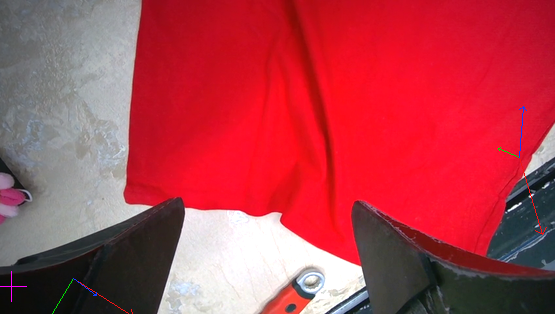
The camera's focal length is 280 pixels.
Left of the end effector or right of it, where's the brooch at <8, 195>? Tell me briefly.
Easy: left.
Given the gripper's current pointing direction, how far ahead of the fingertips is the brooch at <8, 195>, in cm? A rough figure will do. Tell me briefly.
Around 6 centimeters to go.
